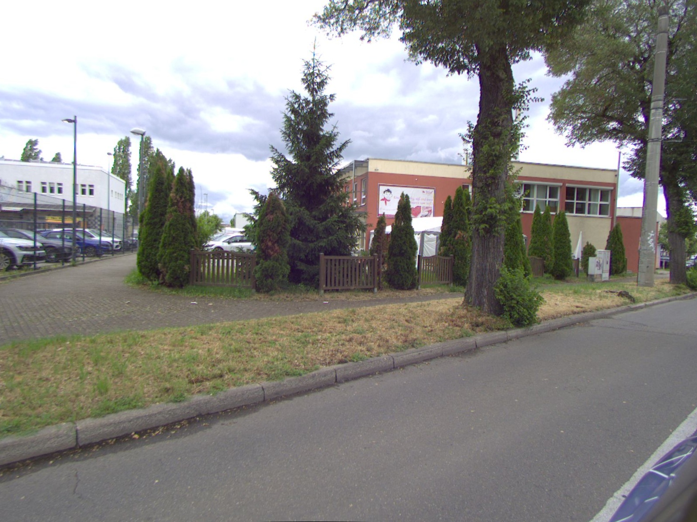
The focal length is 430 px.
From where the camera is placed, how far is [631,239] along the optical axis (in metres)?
31.8

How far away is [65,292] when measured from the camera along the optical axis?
33.8 feet

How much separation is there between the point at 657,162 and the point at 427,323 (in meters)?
16.3

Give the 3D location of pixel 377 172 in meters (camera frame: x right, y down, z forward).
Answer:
(1.86, -5.69, 29.09)

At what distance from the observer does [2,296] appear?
30.1ft

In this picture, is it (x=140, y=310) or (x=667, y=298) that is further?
(x=667, y=298)

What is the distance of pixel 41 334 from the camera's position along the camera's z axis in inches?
242

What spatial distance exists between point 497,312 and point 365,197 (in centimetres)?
2117

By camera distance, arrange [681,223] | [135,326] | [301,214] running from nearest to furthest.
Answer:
1. [135,326]
2. [301,214]
3. [681,223]

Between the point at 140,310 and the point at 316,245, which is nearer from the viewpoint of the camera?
the point at 140,310

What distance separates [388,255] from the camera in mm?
13809

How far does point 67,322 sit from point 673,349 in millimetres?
10100

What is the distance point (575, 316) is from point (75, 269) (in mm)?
16621

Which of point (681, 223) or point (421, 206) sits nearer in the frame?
point (681, 223)

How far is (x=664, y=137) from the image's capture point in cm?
1849

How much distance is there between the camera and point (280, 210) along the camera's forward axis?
37.0 ft

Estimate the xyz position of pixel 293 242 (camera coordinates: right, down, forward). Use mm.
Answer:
(-1548, -517, 12090)

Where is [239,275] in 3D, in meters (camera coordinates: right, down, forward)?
(-3.52, 0.44, 13.72)

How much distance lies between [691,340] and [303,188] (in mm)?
10038

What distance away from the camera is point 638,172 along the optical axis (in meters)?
21.9

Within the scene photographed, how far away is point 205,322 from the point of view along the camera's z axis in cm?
742

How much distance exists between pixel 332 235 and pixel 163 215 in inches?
194

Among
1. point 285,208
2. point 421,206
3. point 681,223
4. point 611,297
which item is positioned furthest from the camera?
point 421,206
